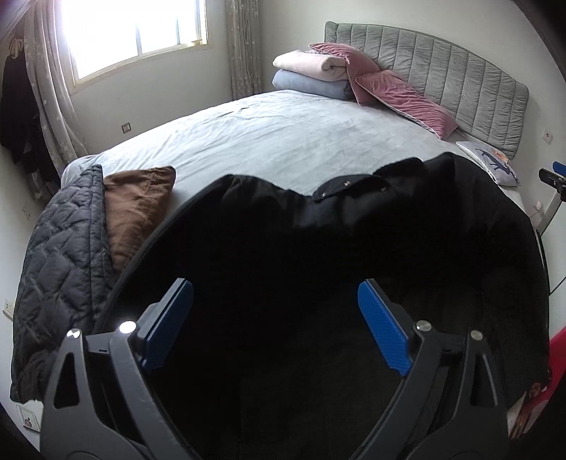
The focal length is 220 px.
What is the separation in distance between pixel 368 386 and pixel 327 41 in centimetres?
209.7

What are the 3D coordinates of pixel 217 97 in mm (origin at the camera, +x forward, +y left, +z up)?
(1860, 595, 1271)

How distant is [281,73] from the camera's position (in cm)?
134.7

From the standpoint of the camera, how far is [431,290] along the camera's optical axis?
0.291m

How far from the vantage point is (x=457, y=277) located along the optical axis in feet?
0.924

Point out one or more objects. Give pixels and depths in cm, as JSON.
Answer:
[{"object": "bed", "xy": [268, 141], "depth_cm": 72.2}, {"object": "black coat", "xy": [353, 226], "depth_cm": 30.8}]

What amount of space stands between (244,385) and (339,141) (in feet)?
2.524

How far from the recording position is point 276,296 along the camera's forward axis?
26.9cm

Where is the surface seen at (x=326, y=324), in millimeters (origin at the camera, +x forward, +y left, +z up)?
(259, -66, -133)

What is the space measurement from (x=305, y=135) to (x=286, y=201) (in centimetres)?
53.7

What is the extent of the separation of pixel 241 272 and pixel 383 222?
8.70 inches

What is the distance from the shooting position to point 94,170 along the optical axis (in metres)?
0.419

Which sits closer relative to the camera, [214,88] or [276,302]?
[276,302]

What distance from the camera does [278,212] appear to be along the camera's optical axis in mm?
301

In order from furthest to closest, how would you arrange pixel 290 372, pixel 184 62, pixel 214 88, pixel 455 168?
pixel 214 88, pixel 184 62, pixel 455 168, pixel 290 372

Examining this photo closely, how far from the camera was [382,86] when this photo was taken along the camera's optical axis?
1016 mm

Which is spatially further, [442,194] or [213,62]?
[213,62]

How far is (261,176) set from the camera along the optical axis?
0.564 m
